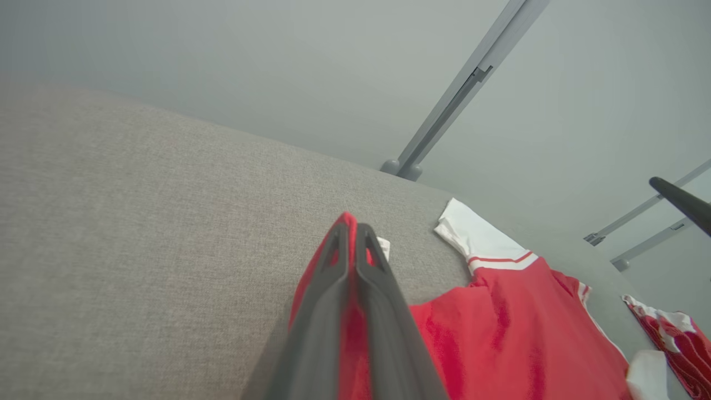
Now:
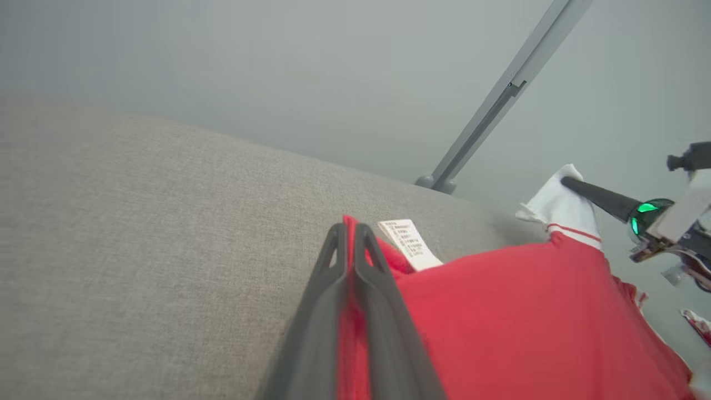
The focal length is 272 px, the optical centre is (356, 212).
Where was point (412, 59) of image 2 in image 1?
[377, 36]
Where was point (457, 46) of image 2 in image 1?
[423, 25]
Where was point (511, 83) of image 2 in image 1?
[477, 67]
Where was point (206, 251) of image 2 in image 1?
[108, 237]
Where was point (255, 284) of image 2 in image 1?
[162, 274]
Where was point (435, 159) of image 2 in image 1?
[400, 143]
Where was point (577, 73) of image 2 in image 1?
[543, 61]
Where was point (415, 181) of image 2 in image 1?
[381, 165]
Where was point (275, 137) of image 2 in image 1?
[231, 113]
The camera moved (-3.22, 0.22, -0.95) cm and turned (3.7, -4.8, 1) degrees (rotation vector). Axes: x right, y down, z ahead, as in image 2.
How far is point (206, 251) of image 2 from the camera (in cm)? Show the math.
Same point in image 1: (108, 237)
Lens distortion: too large to triangulate
Estimated depth ≈ 16.2 cm
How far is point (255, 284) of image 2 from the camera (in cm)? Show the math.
Same point in image 1: (162, 274)
Lens distortion: small
Corrected for the turn = (162, 274) rotated by (-3.7, 4.8, -1) degrees = (193, 292)
Parallax in x = 193 - 255 = -62 px
Pixels from centre = 193 - 356 = -163 px
Depth = (focal length × move right - pixels from centre × move ahead) / parallax = (272 × (-3.22) - (-163) × (-0.95)) / (-62) = (-875.84 - 154.85) / (-62) = -1030.69 / (-62) = 16.6 cm
